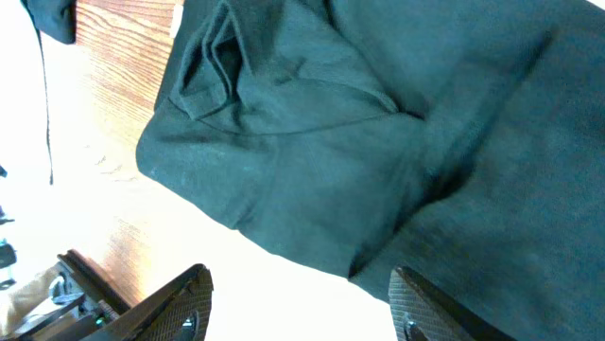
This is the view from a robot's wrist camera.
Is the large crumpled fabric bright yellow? No, the fabric is dark, a blue-black colour.
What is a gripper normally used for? It is used for grasping and moving objects.
Distance of the black T-shirt at 379,123 from the lens? (in cm) Spell it out. sixteen centimetres
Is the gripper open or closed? It's open.
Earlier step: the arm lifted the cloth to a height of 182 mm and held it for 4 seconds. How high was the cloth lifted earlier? 182 mm
